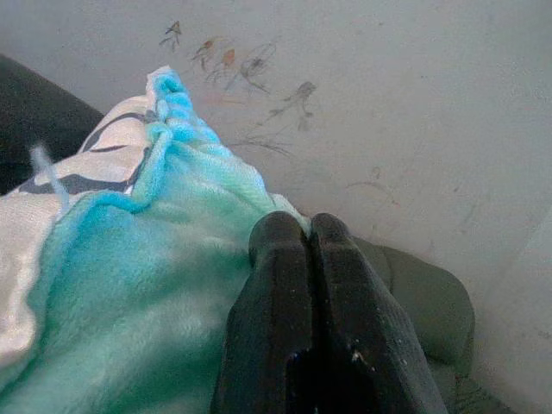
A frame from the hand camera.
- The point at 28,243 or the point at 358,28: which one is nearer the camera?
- I'd say the point at 28,243.
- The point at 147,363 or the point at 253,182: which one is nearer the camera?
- I'd say the point at 147,363.
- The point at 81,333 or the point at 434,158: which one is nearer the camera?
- I'd say the point at 81,333.
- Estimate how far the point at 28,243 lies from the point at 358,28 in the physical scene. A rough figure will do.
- My estimate is 78 centimeters.
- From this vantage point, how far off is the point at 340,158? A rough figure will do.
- 82 centimeters or so.
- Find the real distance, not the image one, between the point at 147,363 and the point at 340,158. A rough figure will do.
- Roughly 78 centimeters.
